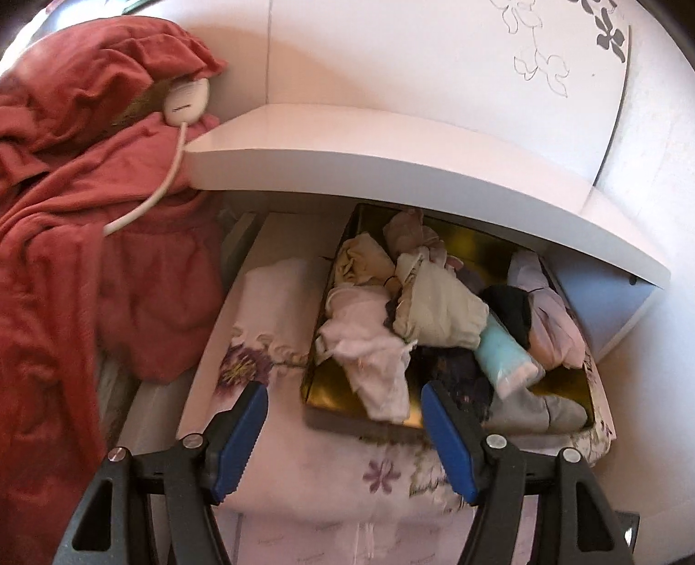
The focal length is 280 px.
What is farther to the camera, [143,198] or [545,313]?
[545,313]

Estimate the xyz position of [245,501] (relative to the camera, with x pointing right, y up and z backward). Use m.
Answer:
(-0.087, -0.183, -0.172)

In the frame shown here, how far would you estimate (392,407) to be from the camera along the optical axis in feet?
0.62

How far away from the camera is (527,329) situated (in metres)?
0.24

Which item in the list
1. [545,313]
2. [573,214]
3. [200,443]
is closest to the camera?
[200,443]

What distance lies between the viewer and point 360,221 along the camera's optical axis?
1.267ft

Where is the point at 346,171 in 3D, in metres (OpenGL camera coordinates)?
(-0.001, 0.079, -0.188)

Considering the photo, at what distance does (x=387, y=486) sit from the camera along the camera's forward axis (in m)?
0.18

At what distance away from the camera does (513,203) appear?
0.602ft

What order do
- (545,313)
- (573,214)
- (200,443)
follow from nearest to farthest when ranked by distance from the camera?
1. (200,443)
2. (573,214)
3. (545,313)

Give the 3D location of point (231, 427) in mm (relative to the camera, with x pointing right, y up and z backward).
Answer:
(-37, -45, -74)

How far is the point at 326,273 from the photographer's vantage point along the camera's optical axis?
1.113ft

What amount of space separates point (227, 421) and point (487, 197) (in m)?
0.21

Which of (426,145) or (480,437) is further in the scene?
(426,145)

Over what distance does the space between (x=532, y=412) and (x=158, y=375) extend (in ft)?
1.18

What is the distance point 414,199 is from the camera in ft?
0.64

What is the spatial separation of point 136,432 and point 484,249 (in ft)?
1.65

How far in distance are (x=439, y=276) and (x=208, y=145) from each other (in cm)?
21.6

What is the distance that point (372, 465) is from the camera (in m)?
0.19

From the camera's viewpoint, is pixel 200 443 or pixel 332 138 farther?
pixel 332 138

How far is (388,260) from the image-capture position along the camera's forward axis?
308 millimetres

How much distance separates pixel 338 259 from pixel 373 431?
18.3 centimetres

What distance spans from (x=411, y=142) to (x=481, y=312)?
15.7cm
